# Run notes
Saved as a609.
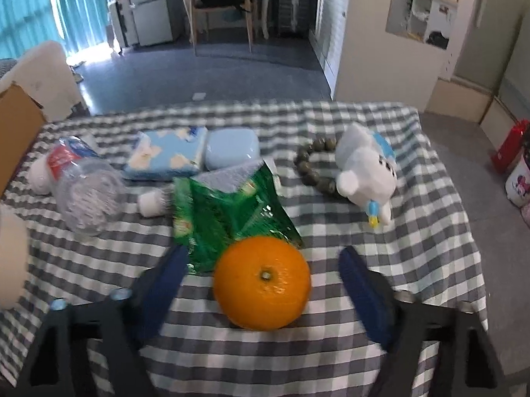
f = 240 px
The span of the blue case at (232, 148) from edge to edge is 1.9 inches.
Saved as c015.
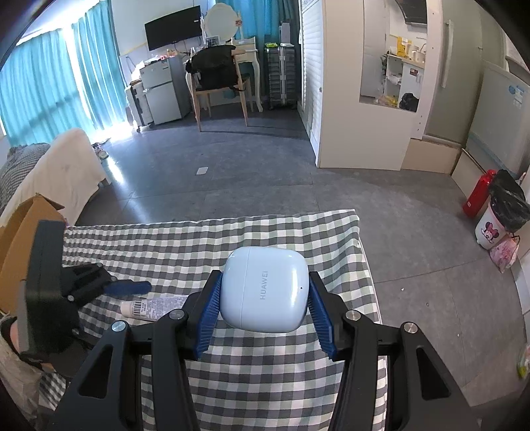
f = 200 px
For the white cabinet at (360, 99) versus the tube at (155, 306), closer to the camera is the tube.
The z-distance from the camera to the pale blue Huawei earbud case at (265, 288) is 3.9 inches.
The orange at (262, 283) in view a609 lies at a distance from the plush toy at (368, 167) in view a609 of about 3.9 inches.
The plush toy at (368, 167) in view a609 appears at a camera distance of 5.8 inches.
